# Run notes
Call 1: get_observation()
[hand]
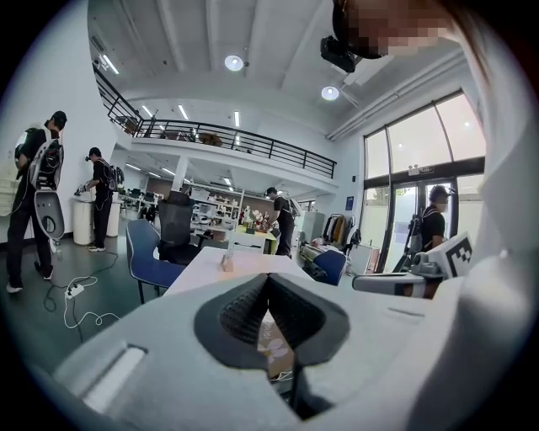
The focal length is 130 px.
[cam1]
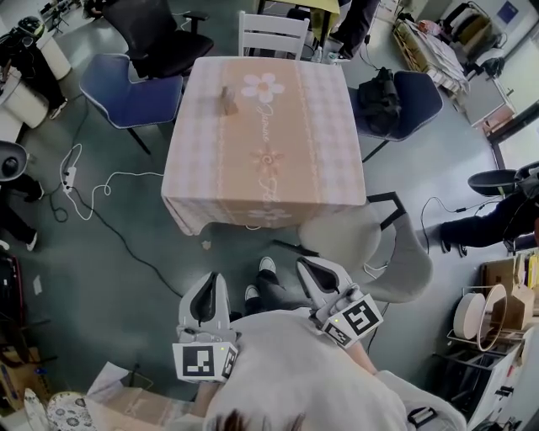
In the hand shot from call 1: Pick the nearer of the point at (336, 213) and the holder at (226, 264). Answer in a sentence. Of the holder at (226, 264) and the point at (336, 213), the one nearer the lens is the holder at (226, 264).
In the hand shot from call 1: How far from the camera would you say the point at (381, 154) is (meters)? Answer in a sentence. The camera is separated from the point at (381, 154) by 2.90 m.
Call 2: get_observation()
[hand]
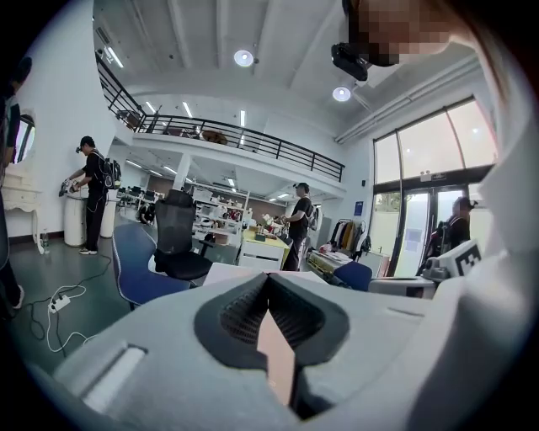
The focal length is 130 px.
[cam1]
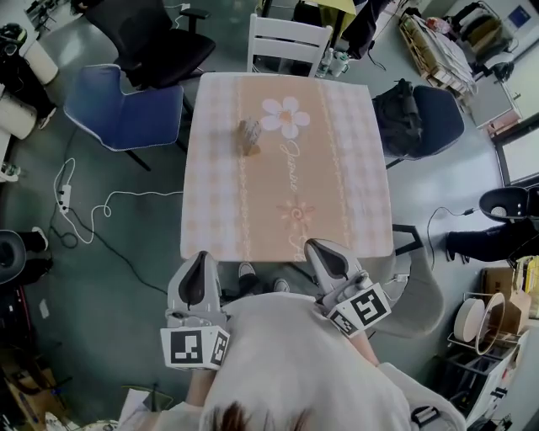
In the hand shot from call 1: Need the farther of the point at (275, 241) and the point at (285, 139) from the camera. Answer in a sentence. Ranking the point at (275, 241) and the point at (285, 139) by depth, the farther comes out as the point at (285, 139).
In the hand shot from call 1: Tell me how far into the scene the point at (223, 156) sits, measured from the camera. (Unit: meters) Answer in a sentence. Along the camera's viewing axis, the point at (223, 156) is 3.54 m out.
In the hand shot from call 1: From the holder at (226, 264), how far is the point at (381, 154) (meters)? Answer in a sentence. The Euclidean distance from the holder at (226, 264) to the point at (381, 154) measures 4.77 m.
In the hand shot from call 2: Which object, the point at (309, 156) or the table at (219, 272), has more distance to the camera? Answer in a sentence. From the camera's viewpoint, the farther of the point at (309, 156) and the table at (219, 272) is the point at (309, 156).
